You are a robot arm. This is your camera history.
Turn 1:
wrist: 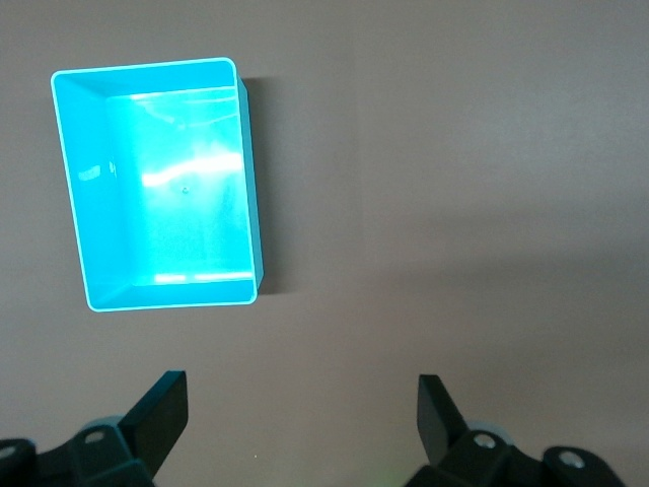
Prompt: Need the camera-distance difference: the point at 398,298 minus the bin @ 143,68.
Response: 5.4 in

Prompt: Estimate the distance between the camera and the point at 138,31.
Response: 22.8 in

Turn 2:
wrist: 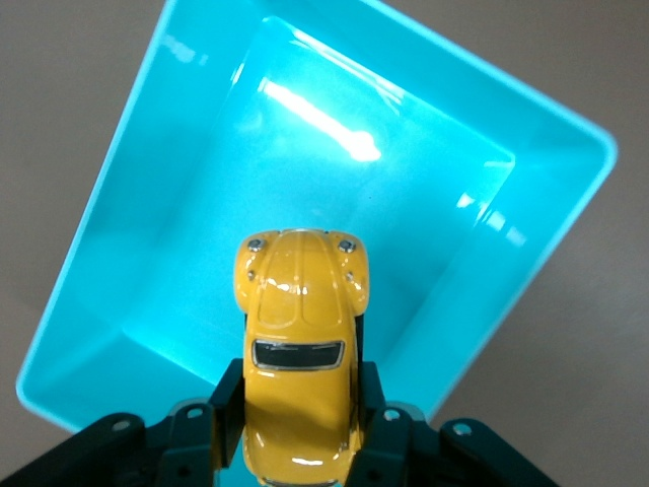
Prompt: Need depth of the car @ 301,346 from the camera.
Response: 5.0 in

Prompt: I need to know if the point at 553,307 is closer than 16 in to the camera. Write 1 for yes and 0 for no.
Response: 1

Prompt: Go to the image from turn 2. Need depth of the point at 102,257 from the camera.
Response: 10.5 in

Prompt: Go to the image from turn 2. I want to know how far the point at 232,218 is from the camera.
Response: 12.8 in

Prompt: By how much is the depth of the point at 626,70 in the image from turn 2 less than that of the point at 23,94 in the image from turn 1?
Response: 12.6 in

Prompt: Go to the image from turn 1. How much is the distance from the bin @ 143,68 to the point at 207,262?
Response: 11.5 in

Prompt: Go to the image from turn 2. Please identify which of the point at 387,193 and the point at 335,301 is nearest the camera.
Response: the point at 335,301

